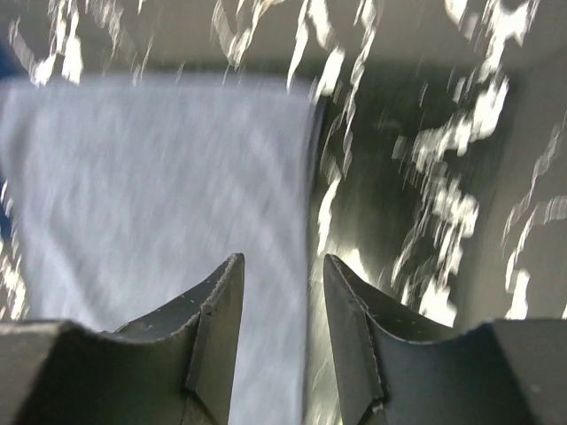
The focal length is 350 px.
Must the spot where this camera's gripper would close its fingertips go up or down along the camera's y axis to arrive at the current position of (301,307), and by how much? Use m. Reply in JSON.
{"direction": "down", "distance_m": 0.056}

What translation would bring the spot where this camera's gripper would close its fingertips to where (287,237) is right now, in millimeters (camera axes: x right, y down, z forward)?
(2, -2, 128)

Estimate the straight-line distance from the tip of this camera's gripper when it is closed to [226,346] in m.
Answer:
0.05

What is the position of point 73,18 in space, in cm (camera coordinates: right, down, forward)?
(-17.6, -16.3, 28.2)

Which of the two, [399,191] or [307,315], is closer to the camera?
[399,191]

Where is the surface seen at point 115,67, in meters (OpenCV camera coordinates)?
(-0.141, -0.122, 0.282)

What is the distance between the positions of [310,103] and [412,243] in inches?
4.97

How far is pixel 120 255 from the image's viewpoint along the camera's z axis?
32.1 centimetres

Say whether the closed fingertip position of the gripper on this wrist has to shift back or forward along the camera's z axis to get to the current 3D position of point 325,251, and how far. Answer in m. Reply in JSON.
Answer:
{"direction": "forward", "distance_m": 0.122}

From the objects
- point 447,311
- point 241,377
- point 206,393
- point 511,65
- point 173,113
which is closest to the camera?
point 206,393

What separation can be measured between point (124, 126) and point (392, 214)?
23.0 cm

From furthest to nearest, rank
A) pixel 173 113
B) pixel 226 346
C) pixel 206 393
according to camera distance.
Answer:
pixel 173 113
pixel 226 346
pixel 206 393

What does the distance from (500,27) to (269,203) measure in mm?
191

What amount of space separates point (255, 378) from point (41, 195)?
0.27 m

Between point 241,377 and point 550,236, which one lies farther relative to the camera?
point 241,377

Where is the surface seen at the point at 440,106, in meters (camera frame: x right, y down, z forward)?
(0.103, -0.073, 0.231)

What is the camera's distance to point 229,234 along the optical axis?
289 mm

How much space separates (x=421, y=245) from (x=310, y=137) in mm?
113

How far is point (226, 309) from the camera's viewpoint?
0.10 meters

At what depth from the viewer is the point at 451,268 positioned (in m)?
0.25

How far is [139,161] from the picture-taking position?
0.969 feet

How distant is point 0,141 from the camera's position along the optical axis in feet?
1.07

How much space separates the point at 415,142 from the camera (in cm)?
23.9

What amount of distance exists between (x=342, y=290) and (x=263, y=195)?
18.1 centimetres

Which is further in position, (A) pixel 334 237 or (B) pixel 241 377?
(B) pixel 241 377

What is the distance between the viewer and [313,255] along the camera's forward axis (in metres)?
0.28

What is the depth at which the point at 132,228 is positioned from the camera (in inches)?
12.27
